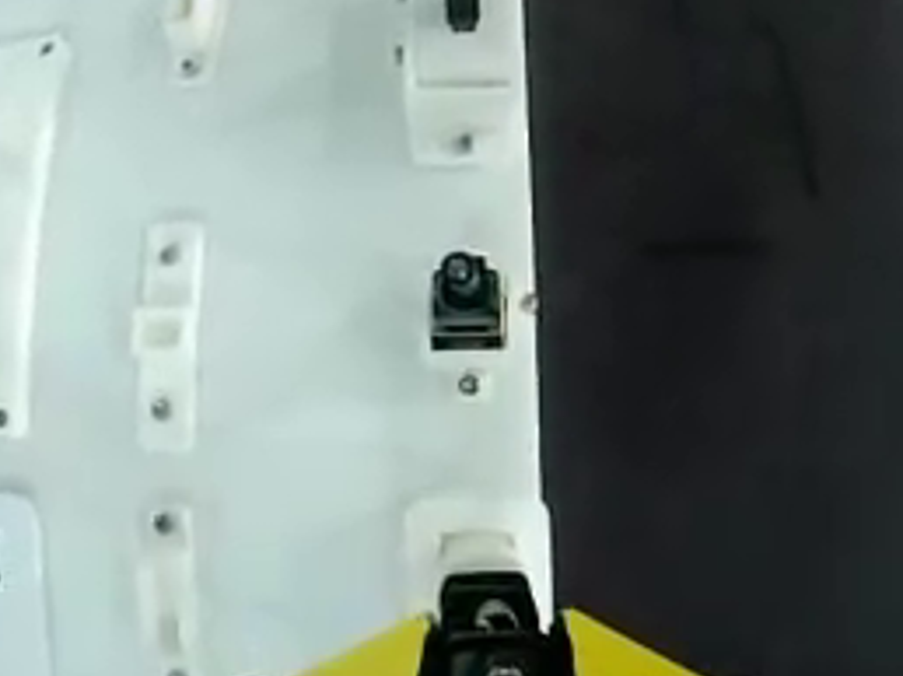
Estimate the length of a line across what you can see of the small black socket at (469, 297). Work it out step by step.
True size ~ 2.1 cm
Opposite edges: (469, 253), (469, 348)
Apparent size = 348 - 253 = 95 px
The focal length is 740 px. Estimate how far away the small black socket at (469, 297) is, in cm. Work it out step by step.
Depth = focal length * true size / apparent size = 740 * 2.1 / 95 = 16.4 cm
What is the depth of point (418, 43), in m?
0.17
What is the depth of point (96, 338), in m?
0.17
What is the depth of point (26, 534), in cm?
16.4
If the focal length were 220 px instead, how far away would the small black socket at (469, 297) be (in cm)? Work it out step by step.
Depth = focal length * true size / apparent size = 220 * 2.1 / 95 = 4.9 cm
